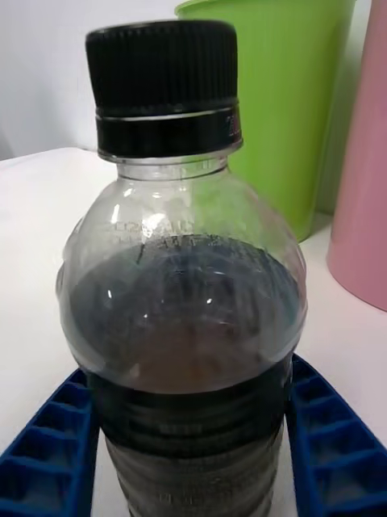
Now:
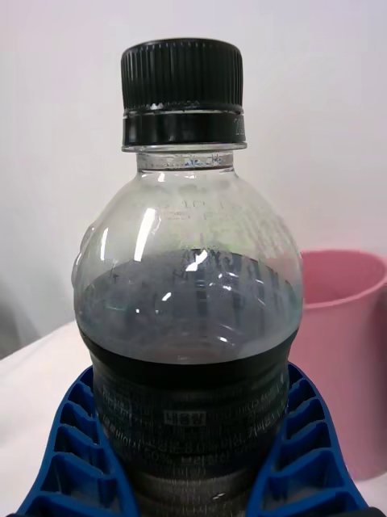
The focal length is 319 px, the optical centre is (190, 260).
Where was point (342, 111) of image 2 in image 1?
out of view
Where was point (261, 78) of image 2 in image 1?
out of view
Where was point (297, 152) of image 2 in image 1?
out of view
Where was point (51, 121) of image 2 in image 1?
out of view
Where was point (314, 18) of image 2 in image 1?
out of view
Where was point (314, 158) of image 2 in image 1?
out of view
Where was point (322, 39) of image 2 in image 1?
out of view
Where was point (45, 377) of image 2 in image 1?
[21, 183]
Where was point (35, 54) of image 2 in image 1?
out of view
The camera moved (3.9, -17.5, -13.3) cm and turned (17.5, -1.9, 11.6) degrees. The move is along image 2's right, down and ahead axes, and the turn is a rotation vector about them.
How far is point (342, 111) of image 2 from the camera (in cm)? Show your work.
Same point in image 1: out of view, so can't triangulate
Depth ≈ 35.5 cm
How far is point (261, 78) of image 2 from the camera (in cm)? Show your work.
Same point in image 1: out of view, so can't triangulate
Depth ≈ 39.7 cm
